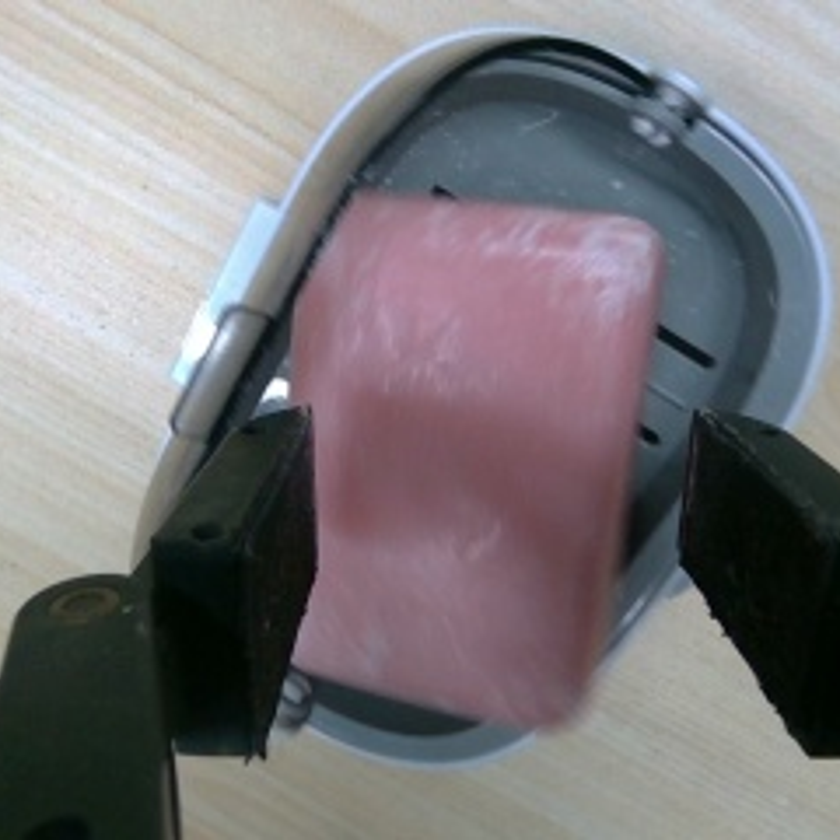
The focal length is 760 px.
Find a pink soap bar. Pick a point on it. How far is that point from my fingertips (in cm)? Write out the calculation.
Where the fingertips would meet: at (496, 463), depth ≈ 11.2 cm
Pink soap bar: at (477, 309), depth ≈ 11.7 cm
Ahead = object depth - fingertip depth = 11.7 - 11.2 = 0.5 cm
Right of the fingertips ≈ -0.2 cm
Down from the fingertips ≈ -2.3 cm
Total distance = √(ahead² + right² + down²) = √(0.5² + (-0.2)² + (-2.3)²) = 2.4 cm
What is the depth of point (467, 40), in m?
0.14
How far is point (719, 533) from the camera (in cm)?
9.3
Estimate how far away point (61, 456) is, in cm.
18.5
